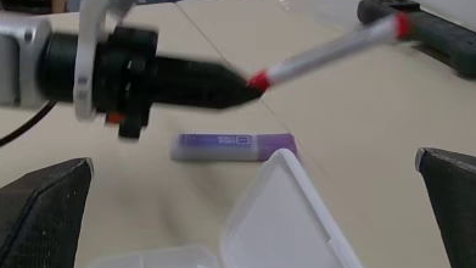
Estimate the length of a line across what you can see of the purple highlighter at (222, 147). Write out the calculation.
Physical span ≈ 10.9 cm
Edge pixels: (173, 147), (296, 147)
Apparent span = 296 − 173 = 123 px
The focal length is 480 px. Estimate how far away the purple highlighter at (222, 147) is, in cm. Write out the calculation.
Depth = focal length × physical span ÷ apparent span = 480 × 10.9 ÷ 123 = 42.5 cm
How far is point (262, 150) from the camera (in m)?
0.424
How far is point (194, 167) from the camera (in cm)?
41.9
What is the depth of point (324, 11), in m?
0.775
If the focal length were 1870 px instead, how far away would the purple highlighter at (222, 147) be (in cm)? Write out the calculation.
Depth = focal length × physical span ÷ apparent span = 1870 × 10.9 ÷ 123 = 165.7 cm
